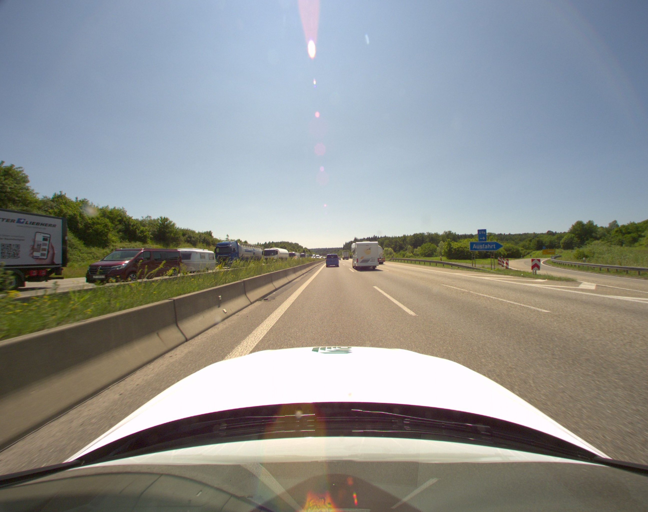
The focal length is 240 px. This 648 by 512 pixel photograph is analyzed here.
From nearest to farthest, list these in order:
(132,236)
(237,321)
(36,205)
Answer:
(237,321) → (36,205) → (132,236)

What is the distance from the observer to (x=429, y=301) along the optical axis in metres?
7.80

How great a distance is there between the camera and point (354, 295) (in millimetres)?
9286

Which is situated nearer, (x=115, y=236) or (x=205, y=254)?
(x=205, y=254)

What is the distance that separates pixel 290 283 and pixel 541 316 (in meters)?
11.1

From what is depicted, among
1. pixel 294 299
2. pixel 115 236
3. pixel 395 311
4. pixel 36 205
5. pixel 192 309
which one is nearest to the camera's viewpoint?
pixel 192 309

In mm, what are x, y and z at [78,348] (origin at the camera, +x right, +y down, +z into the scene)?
(-2828, 1043, 2736)

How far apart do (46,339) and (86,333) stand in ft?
1.22

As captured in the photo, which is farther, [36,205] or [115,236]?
[115,236]

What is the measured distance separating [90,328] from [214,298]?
2970 millimetres

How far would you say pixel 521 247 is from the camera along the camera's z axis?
79.6 m

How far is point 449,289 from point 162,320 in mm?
9955

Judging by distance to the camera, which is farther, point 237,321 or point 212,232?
point 212,232

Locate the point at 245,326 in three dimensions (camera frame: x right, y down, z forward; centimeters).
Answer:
(-185, 158, 543)

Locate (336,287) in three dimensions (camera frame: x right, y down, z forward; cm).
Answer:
(41, 157, 1190)

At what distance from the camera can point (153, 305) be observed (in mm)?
3945

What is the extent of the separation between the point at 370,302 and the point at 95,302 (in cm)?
644

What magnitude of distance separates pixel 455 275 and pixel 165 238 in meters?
48.0

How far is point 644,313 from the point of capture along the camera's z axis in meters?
5.85

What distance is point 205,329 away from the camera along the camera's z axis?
5.01m

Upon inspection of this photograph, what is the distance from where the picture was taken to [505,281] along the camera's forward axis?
13.0m

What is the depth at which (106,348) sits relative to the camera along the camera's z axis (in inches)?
119

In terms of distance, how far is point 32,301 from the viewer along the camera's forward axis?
3028mm
